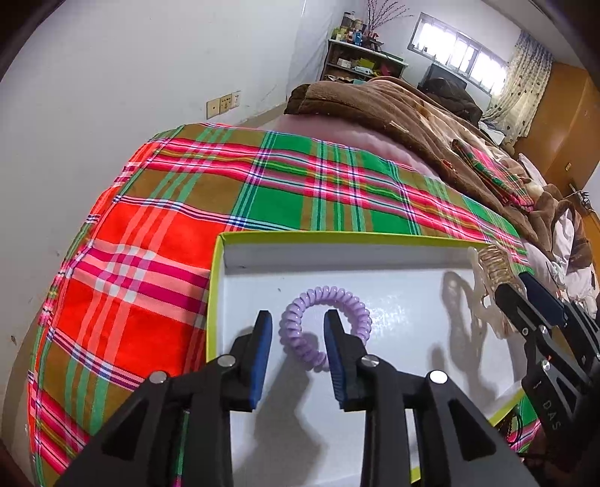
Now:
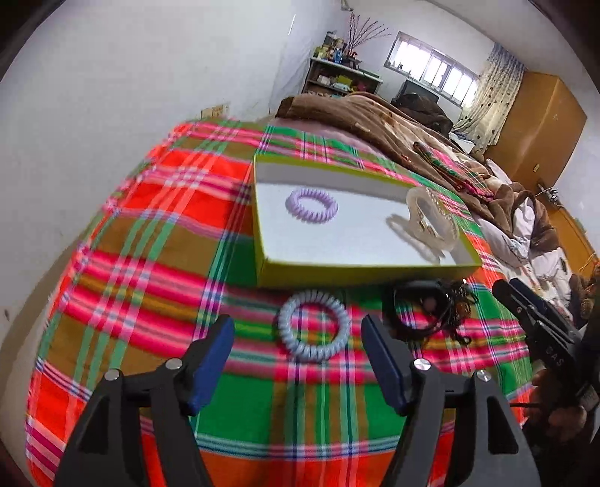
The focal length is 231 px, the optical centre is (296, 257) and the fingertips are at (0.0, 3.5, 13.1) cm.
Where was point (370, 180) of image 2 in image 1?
[427, 247]
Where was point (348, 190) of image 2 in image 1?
[397, 267]
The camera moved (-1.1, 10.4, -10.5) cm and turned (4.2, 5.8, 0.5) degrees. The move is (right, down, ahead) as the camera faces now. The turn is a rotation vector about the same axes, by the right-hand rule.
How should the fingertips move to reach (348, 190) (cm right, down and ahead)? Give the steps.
In image 1: (397, 267)
Lens distortion: small
With the camera's turn undone = (397, 267) rotated by (-4.2, -5.8, -0.5) degrees = (371, 283)
Disparity in y = 283 - 190 = 93 px
Pixels from centre = 283 - 257 = 26 px
Depth = (focal length * move down - pixels from centre * move ahead) / disparity = (231 * 10.4 - 26 * (-10.5)) / 93 = (2402.4 - (-273)) / 93 = 2675.4 / 93 = 28.8 cm
Right of the camera: about 6.8 cm
Down from the camera: about -8.8 cm
From the fingertips = (right, down, depth) - fingertips = (6.8, -8.8, 28.8) - (0.0, 3.5, 13.1) = (6.8, -12.3, 15.7) cm
Between the fingers? no
